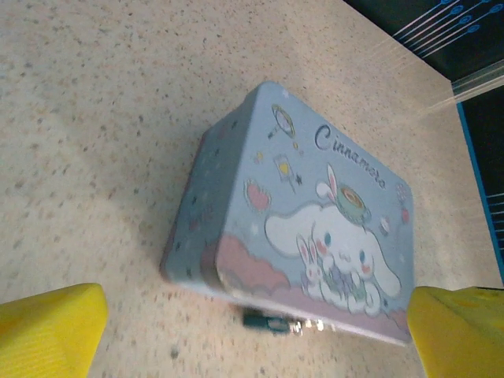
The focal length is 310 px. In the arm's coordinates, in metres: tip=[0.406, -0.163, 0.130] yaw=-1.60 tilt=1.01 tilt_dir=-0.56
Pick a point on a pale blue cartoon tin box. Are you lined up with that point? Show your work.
Pale blue cartoon tin box: pixel (293, 224)
Going straight down, the gripper lands at: (133, 298)
Gap right in the image ≈ 0.059 m
Gap up in the image ≈ 0.040 m
Image right, in the arm's axes = (cos(yaw), sin(yaw)) = (cos(-1.60), sin(-1.60)) = (-0.029, -1.000)
Image up, in the arm's axes = (-sin(yaw), cos(yaw)) = (1.000, -0.029)
Move = gap right × image right + gap up × image up = 0.059 × (-0.029, -1.000) + 0.040 × (1.000, -0.029) = (0.038, -0.060) m
Goal = tip + move = (0.406, -0.163) + (0.038, -0.060) = (0.444, -0.223) m
Length of the move = √(0.038² + (-0.060)²) = 0.071 m
Lined up (within 0.02 m)? 0.071 ≥ 0.02, so no
